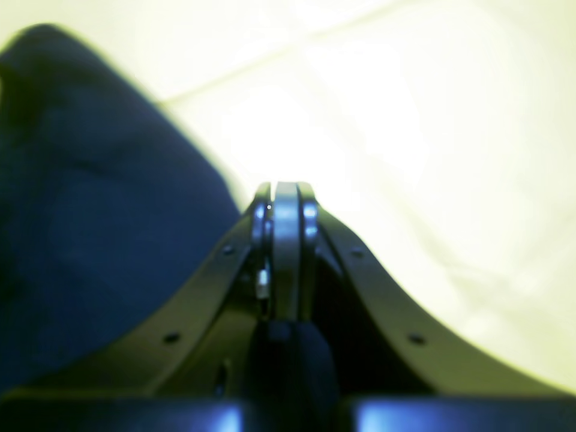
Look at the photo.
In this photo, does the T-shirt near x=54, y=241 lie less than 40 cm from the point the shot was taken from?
yep
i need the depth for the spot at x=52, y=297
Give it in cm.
17.6 cm
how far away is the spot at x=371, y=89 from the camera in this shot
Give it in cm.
24.1 cm
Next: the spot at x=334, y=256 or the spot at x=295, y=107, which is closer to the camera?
the spot at x=334, y=256
